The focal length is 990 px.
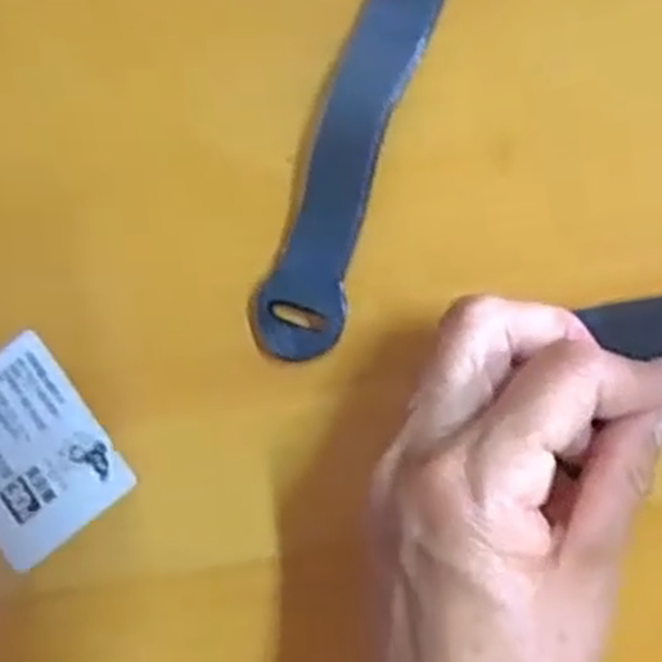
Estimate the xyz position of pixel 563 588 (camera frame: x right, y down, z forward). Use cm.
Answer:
(5.5, 6.0, 22.6)

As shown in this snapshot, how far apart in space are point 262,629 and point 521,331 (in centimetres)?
12.6

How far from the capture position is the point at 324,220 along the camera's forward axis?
29.0 centimetres

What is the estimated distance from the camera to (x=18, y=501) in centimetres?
32.5

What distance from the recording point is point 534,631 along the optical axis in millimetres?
217

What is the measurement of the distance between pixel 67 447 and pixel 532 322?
0.15m

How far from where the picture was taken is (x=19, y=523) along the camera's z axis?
324 millimetres

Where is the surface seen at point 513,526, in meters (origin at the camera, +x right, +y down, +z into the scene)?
(0.041, 0.043, 0.217)

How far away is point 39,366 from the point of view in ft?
1.07

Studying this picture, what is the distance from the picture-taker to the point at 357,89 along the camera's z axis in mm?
286

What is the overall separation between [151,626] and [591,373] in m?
0.17

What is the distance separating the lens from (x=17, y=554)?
1.065ft

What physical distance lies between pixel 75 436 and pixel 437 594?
14.7cm

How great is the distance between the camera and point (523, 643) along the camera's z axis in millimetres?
215

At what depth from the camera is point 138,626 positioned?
1.040ft

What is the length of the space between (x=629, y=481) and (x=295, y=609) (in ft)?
0.37

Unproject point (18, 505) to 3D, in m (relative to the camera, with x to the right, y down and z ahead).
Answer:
(-0.096, 0.054, 0.325)

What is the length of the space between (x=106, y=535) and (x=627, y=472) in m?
0.16
